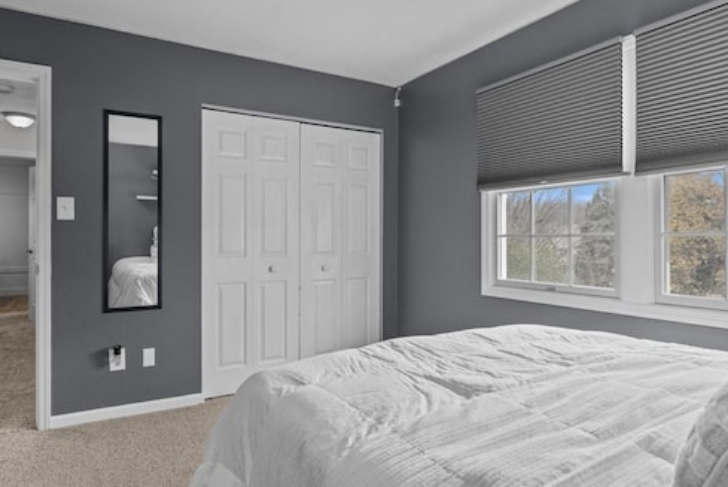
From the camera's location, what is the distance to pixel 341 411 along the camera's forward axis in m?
1.10

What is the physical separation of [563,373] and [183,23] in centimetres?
283

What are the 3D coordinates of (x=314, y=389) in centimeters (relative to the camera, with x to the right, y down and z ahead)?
(-13, 38, 125)

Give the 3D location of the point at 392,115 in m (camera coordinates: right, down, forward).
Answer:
(0.23, -1.11, 4.18)

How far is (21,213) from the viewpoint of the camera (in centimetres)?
780

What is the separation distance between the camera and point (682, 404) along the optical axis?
1.12 m

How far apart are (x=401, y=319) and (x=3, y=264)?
7.43 meters

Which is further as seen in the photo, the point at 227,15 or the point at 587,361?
the point at 227,15

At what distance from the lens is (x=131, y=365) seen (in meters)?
2.97

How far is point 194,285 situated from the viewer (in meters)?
3.21

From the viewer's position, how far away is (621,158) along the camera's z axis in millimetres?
2585

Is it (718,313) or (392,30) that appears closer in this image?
(718,313)

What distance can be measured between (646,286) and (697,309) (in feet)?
0.76

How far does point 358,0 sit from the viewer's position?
2720 millimetres

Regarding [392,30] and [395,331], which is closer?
[392,30]

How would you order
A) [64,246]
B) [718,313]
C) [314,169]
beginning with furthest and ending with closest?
[314,169]
[64,246]
[718,313]

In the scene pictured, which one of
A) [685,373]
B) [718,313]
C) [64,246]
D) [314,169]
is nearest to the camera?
[685,373]

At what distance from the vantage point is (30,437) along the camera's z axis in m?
2.55

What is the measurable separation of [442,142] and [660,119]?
5.09ft

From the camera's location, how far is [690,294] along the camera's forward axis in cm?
246

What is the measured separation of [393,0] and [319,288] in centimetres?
211

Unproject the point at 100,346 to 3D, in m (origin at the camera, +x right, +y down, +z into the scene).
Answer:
(-1.65, 0.64, 2.87)

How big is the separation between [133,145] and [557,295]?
2785 mm
